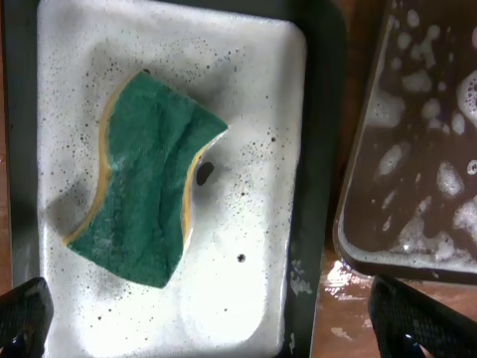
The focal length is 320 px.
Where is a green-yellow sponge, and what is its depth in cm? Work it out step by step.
Location: (147, 189)
Edge pixels: (113, 273), (175, 91)
Apparent span = √((175 − 113)² + (273 − 91)²) = 192 px
Real span ≈ 11.3 cm
Distance from the camera = focal length × real span / apparent span = 320 × 11.3 / 192 = 18.8 cm
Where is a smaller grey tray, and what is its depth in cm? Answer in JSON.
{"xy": [21, 149], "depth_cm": 18.2}
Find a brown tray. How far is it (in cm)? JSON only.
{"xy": [430, 149], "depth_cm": 27.3}
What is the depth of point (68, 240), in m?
0.191
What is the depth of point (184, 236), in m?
0.197
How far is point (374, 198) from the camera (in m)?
0.265
